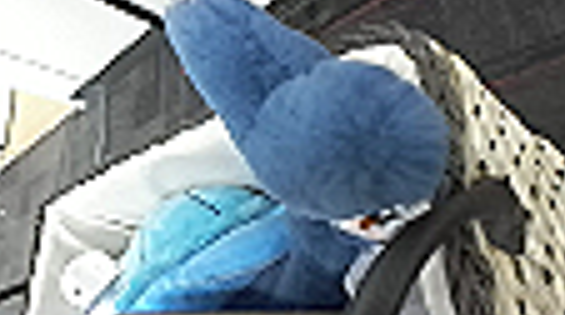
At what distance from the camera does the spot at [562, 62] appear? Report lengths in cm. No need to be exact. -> ~72 centimeters.
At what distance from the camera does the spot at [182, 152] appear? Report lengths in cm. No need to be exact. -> ~33 centimeters.
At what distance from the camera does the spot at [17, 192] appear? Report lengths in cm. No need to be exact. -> ~258 centimeters.
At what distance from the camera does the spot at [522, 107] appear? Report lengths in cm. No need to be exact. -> ~74 centimeters.
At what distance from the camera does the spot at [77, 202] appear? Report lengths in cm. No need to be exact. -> ~38 centimeters.
